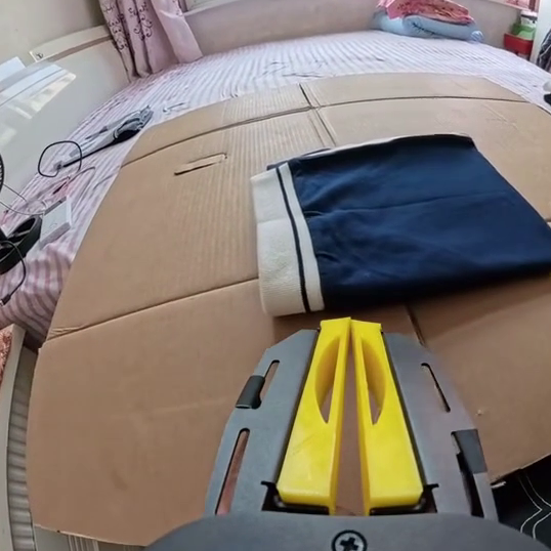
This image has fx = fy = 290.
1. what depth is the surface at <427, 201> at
331 millimeters.
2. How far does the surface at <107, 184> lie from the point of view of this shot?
699 millimeters.
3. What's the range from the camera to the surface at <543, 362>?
195 millimeters.
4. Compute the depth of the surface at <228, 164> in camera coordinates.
558 millimeters.
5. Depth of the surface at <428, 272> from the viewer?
259 millimeters.
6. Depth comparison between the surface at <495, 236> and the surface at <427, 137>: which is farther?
The surface at <427, 137>.
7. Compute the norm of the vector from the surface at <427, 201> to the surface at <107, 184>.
751 millimeters.
